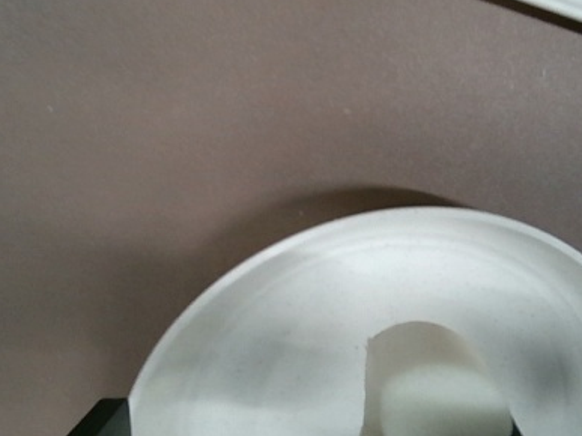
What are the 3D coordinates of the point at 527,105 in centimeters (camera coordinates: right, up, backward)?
(7.9, 3.8, -18.9)

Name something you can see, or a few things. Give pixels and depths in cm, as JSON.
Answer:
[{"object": "plate", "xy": [274, 330], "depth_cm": 19.1}, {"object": "pale bun", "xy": [430, 427], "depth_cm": 13.1}]

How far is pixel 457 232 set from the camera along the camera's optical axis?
0.176 metres

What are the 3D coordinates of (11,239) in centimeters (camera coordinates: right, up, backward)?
(-8.9, -0.7, -19.3)

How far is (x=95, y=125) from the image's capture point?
7.27 inches

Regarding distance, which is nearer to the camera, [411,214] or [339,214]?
[411,214]

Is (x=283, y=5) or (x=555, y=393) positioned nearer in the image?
(x=283, y=5)

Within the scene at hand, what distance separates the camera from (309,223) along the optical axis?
7.72 inches

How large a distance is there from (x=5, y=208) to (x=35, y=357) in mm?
52

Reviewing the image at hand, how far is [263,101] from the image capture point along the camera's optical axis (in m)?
0.185

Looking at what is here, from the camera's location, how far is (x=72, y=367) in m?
0.206

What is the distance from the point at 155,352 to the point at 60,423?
2.49 inches

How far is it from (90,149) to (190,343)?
6.8 centimetres

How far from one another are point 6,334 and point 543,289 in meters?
0.179

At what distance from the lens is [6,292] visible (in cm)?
19.8

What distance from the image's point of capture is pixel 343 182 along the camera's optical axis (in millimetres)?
193

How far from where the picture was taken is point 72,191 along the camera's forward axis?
190 mm
